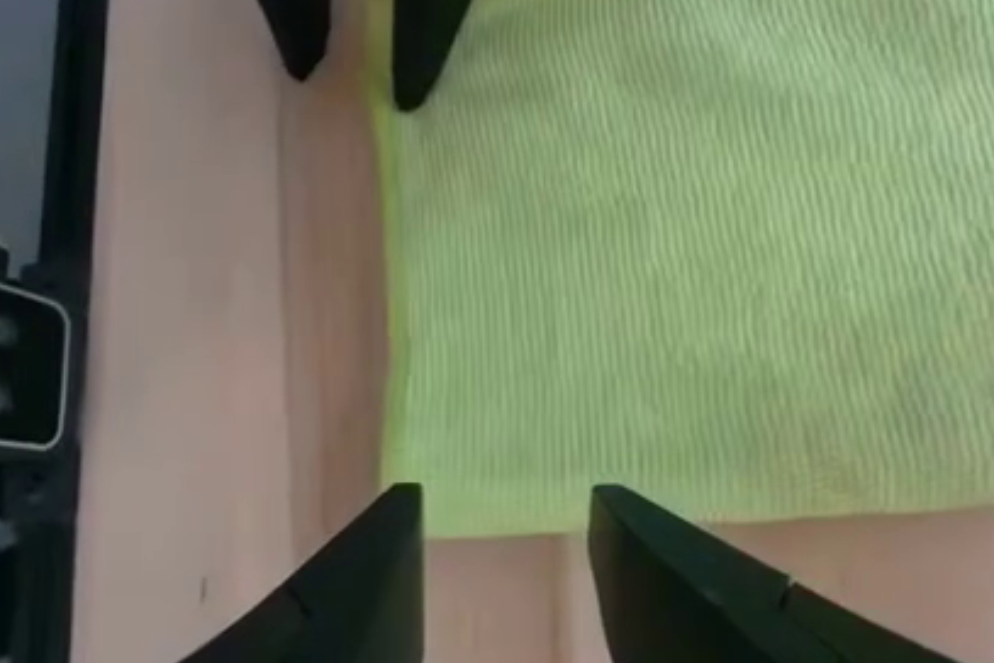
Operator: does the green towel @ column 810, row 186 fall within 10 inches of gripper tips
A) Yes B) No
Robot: A
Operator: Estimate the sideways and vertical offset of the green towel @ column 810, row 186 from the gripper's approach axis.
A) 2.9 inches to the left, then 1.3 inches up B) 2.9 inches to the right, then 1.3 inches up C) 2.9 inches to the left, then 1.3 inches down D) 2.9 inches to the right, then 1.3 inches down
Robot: B
